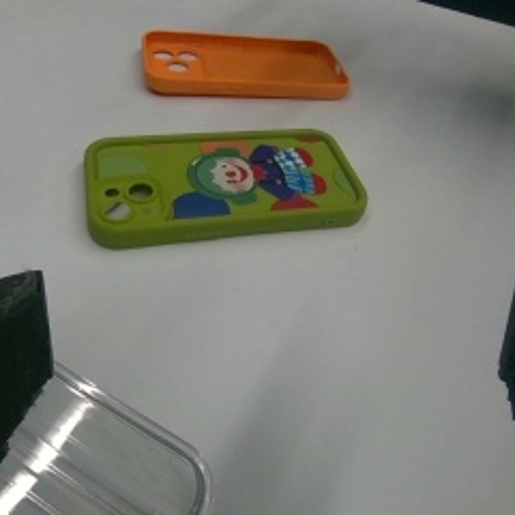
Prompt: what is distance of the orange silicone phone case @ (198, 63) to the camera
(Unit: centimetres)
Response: 36 cm.

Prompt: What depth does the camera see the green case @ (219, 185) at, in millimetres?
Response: 254 mm.

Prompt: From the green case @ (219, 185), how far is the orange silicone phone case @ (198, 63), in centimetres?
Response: 15 cm.

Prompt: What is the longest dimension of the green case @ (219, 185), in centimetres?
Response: 15 cm.

